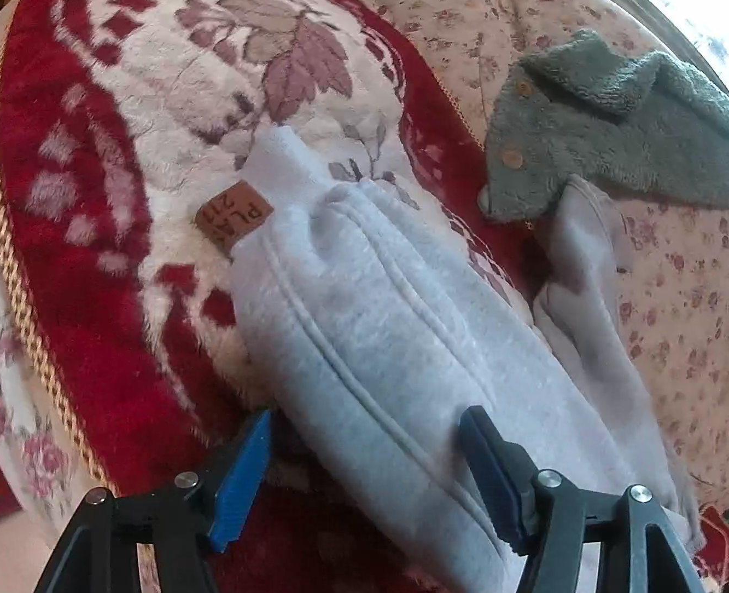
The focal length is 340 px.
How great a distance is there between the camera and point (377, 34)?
33.2cm

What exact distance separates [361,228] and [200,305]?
0.081m

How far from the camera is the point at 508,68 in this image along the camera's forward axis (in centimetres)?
38.9

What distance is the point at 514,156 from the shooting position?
38.8 cm

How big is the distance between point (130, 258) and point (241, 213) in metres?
0.061

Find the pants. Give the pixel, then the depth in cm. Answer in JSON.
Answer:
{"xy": [370, 310], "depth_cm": 11.6}

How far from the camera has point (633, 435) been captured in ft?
0.871

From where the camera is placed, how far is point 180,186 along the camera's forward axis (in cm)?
17.5

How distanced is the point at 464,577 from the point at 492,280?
283mm

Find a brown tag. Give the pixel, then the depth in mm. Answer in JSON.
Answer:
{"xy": [232, 218], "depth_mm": 157}

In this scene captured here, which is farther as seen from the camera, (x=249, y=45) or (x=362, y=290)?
(x=249, y=45)

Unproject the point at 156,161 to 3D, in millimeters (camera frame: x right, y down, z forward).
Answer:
(-121, -81, 158)

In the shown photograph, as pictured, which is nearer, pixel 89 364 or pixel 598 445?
pixel 89 364

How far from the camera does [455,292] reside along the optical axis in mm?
195

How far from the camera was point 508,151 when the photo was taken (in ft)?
1.280

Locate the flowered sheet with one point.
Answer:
(710,304)

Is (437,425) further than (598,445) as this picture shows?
No

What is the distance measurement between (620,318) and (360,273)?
1.520 ft

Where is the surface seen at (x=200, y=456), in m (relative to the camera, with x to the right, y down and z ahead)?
(-0.062, 0.059, 0.105)

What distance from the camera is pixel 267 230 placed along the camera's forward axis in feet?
0.422
